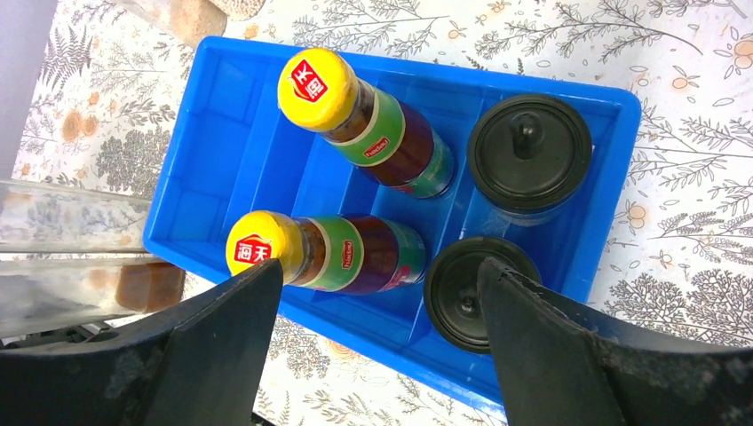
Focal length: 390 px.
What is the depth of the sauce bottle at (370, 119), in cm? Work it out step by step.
Actual size ≈ 3.7 cm
Edges: (345, 156), (388, 94)
Size in the image = √((388 - 345)² + (156 - 94)²) = 75 px
Distance from the camera = focal length · actual size / size in the image = 390 · 3.7 / 75 = 19.2 cm
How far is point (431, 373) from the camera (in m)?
0.235
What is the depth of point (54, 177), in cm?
54.4
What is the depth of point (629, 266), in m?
0.273
